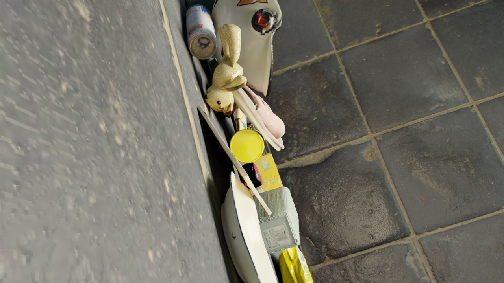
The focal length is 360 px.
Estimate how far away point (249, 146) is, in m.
0.813
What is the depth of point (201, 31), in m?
0.668
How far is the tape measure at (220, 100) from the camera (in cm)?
73.5
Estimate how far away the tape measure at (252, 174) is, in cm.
77.8
